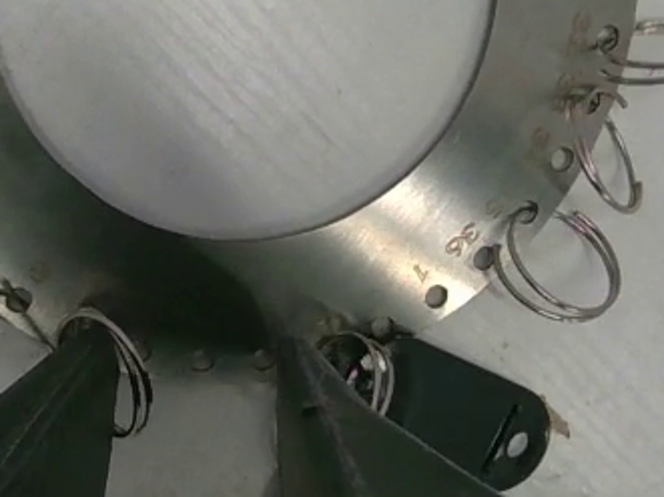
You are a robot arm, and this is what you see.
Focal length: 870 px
Q1. Is distance camera to the point at column 574, row 29 smaller than 20 cm?
A1. Yes.

Q2. is the point at column 133, row 235 closer than 20 cm to the camera
A2. Yes.

Q3. Give an estimate of the distance between the point at column 574, row 29 and the point at column 494, row 313.
A3. 5.4 cm.

Q4. i need the depth for the point at column 374, row 27
A4. 15.2 cm.

Q5. Estimate the distance between the camera and the point at column 394, row 437.
A5. 9.8 cm.

Q6. Give me the depth of the point at column 271, row 59.
A6. 14.8 cm.

Q7. What's the depth of the point at column 494, row 313 in this frame?
A7. 17.1 cm.

